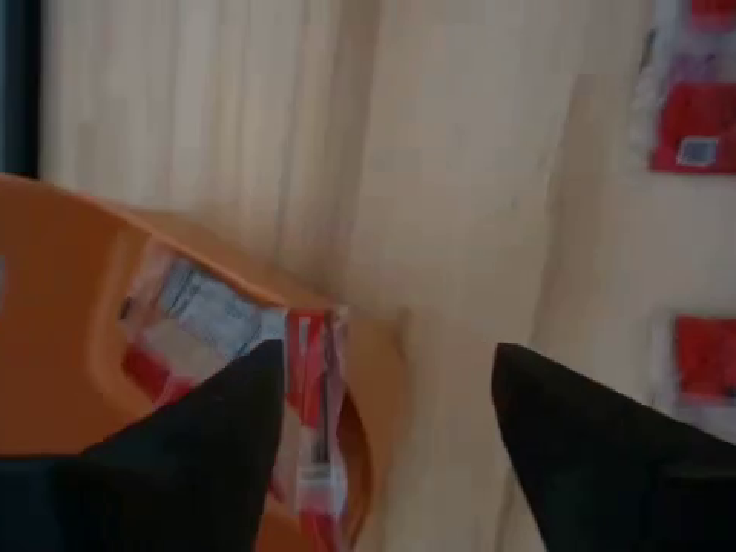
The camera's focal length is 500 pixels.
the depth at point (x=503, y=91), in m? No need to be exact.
about 0.27 m
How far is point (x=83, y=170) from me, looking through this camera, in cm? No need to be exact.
about 36 cm
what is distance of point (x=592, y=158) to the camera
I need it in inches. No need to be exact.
about 10 in
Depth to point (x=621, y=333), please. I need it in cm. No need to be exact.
about 26 cm
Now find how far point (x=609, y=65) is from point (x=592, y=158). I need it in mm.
about 46 mm
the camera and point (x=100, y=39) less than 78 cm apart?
yes
